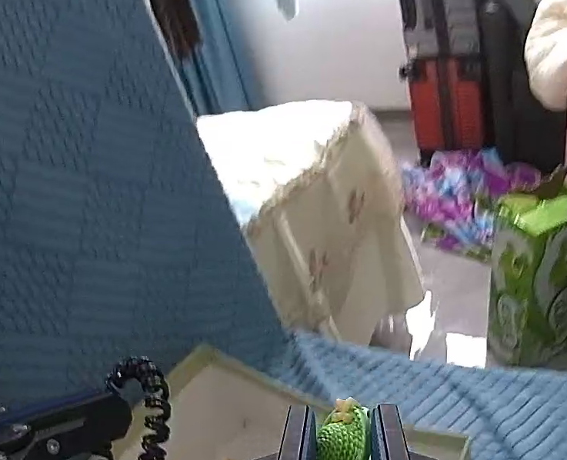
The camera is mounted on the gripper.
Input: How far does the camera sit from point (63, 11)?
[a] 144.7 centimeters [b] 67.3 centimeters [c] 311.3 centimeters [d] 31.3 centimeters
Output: [d]
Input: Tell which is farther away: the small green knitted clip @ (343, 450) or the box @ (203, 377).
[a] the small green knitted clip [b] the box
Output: [b]
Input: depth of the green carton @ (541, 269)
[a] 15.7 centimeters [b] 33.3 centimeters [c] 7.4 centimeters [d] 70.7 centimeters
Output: [d]
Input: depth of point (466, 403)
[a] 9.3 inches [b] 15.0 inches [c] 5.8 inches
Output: [b]
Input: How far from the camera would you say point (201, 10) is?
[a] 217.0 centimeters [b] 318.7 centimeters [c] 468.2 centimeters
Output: [a]
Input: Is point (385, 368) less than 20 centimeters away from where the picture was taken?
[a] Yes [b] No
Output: [b]
